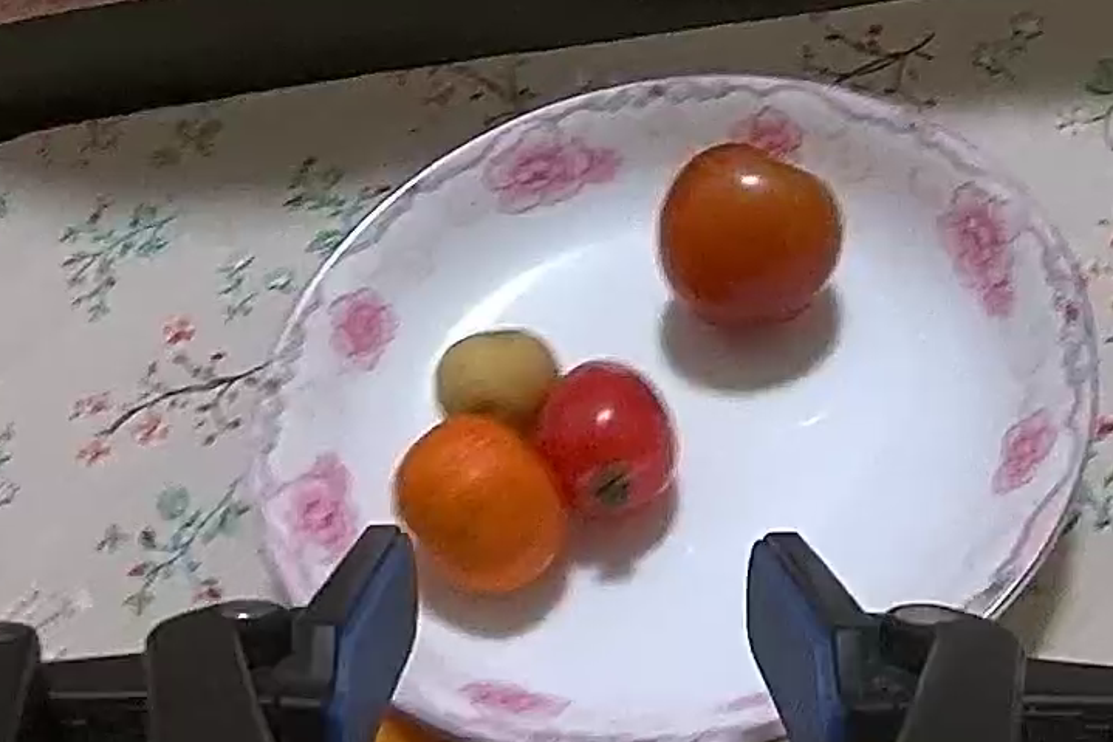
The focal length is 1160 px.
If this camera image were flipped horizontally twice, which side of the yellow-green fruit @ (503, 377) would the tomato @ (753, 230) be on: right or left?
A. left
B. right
B. right
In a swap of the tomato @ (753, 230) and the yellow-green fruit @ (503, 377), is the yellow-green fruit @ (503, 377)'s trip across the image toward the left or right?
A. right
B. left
A. right
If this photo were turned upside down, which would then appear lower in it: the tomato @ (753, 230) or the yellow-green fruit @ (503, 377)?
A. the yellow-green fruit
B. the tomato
B. the tomato
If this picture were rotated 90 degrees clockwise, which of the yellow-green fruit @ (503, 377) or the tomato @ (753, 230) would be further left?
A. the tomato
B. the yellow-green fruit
B. the yellow-green fruit
